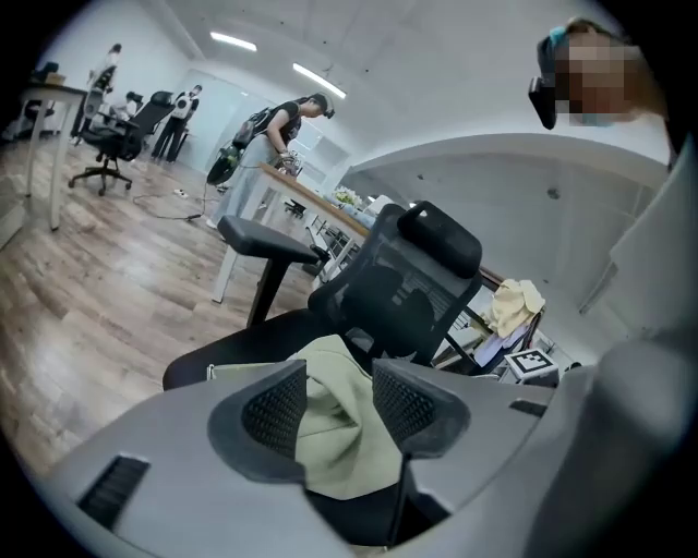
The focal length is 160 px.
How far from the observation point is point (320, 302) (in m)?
0.557

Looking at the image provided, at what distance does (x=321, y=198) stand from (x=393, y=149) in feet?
8.587

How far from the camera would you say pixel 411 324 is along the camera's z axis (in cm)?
53.7

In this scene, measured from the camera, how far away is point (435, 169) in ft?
10.898

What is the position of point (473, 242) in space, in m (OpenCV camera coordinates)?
(0.488, -0.141, 0.527)

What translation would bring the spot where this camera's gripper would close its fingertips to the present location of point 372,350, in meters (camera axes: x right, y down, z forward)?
(0.083, 0.191, 0.424)

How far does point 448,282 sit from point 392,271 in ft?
0.772

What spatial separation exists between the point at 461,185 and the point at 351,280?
434.7cm

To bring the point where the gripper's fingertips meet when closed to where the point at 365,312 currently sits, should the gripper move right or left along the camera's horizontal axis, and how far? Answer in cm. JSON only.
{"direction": "right", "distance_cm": 6.0}

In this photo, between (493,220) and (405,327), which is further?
(493,220)

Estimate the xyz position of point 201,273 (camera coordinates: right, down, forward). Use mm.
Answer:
(-929, -41, 857)

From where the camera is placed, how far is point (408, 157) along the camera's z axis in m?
2.097

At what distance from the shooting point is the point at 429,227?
57.3cm

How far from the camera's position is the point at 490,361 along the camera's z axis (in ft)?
1.726

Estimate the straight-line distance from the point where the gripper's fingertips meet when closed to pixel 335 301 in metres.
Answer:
0.443

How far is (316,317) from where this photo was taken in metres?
0.540

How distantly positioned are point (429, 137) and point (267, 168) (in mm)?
2176

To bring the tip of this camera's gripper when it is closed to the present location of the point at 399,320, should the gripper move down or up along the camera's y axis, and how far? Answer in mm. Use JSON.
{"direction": "down", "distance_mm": 90}

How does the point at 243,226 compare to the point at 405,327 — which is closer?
the point at 243,226

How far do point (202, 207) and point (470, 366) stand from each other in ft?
9.061

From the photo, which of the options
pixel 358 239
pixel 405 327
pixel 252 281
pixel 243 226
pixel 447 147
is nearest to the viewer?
pixel 243 226

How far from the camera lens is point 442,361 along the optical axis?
3086mm

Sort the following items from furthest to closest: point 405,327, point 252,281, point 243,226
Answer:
point 252,281, point 405,327, point 243,226

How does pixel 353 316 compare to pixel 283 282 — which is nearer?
pixel 353 316

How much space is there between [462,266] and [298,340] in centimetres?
61.3

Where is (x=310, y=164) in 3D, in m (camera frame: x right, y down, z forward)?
(-0.962, -3.132, 3.864)

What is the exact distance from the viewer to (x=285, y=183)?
61.3 cm
